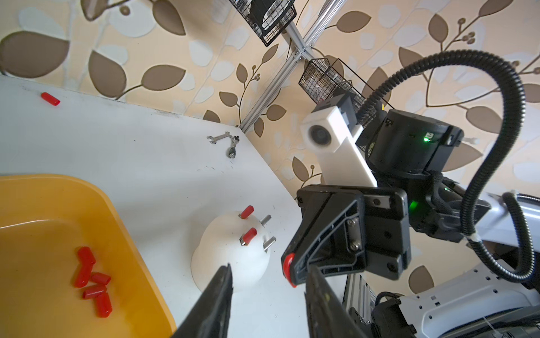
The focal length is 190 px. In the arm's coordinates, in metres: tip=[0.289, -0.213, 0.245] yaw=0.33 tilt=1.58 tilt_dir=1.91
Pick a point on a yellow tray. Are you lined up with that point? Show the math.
Yellow tray: pixel (59, 215)
Spot straight below the gripper: below the picture
Error right in the picture ≈ -0.163 m
Error up in the picture ≈ 0.123 m
Picture right, in the arm's axes = (cos(yaw), sin(yaw)) = (cos(0.33), sin(0.33)) = (0.946, 0.324)
Picture up, in the arm's axes = (-sin(yaw), cos(yaw)) = (-0.324, 0.946)
Move = error right × picture right + error up × picture up = -0.163 × (0.946, 0.324) + 0.123 × (-0.324, 0.946) = (-0.194, 0.064) m
Target = tip + move = (0.289, -0.213) + (-0.194, 0.064) = (0.095, -0.149) m
Length of the move = √((-0.194)² + 0.064²) = 0.204 m
Lined up (within 0.02 m)? 0.204 ≥ 0.02, so no
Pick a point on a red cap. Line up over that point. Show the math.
Red cap: pixel (248, 210)
Spot straight below the gripper: below the picture
Error right in the picture ≈ 0.037 m
Error up in the picture ≈ 0.176 m
Picture right, in the arm's axes = (cos(yaw), sin(yaw)) = (cos(0.33), sin(0.33)) = (0.946, 0.324)
Picture up, in the arm's axes = (-sin(yaw), cos(yaw)) = (-0.324, 0.946)
Move = error right × picture right + error up × picture up = 0.037 × (0.946, 0.324) + 0.176 × (-0.324, 0.946) = (-0.022, 0.178) m
Target = tip + move = (0.289, -0.213) + (-0.022, 0.178) = (0.267, -0.035) m
Length of the move = √((-0.022)² + 0.178²) = 0.179 m
Lined up already (within 0.02 m)? 0.179 ≥ 0.02, so no
